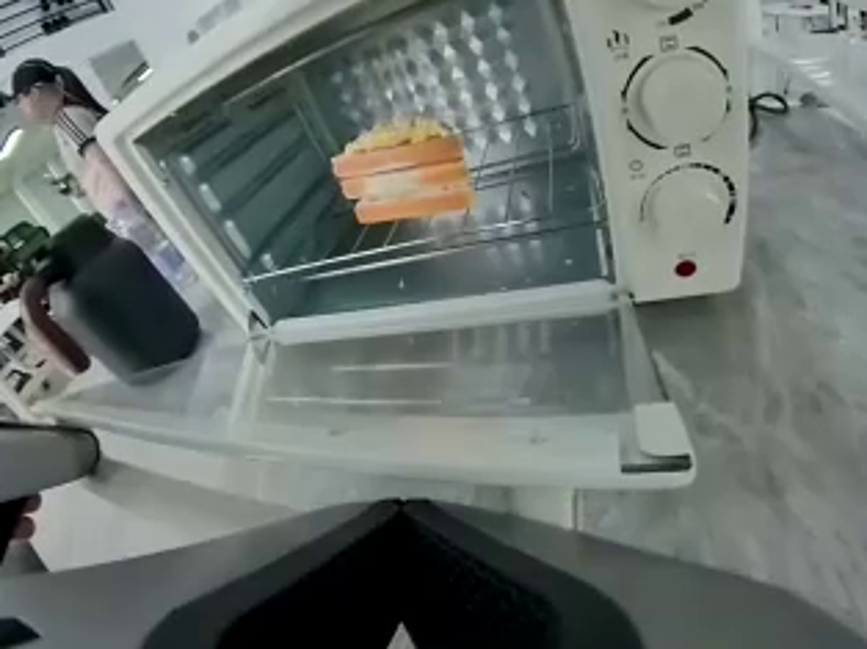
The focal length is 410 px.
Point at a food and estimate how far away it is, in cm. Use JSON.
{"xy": [398, 169], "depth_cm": 29.7}
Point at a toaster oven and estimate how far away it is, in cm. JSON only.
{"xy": [534, 6], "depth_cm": 35.3}
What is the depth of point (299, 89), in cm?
46.7
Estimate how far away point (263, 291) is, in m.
0.394
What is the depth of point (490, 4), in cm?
36.4
